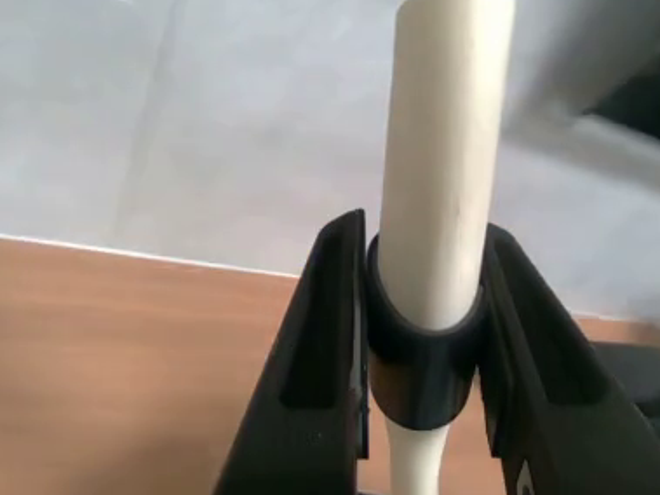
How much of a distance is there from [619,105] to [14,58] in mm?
581

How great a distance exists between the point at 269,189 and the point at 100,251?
0.710 ft

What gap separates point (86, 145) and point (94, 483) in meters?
0.350

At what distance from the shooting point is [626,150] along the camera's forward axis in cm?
67.5

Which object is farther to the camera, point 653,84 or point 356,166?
point 356,166

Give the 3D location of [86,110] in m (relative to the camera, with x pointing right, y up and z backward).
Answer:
(-0.251, 0.142, -0.611)

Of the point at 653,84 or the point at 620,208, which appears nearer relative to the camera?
the point at 653,84

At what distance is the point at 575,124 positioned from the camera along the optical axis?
654 mm

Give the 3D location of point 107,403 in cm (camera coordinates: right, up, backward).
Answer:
(-21.4, -15.1, -56.1)

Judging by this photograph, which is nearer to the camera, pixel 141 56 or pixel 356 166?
pixel 141 56

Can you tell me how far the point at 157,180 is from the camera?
0.690 meters

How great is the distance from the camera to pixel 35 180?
0.657 m

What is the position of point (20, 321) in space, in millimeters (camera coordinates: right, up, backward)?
(-309, -74, -590)

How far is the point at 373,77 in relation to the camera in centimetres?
62.2

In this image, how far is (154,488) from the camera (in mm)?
515

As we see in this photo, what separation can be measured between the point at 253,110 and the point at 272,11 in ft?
0.384

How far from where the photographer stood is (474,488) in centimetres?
63.1

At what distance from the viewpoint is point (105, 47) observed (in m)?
0.569

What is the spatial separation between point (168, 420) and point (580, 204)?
21.65 inches

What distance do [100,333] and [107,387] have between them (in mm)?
68

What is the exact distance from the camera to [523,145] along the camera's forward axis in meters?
0.645
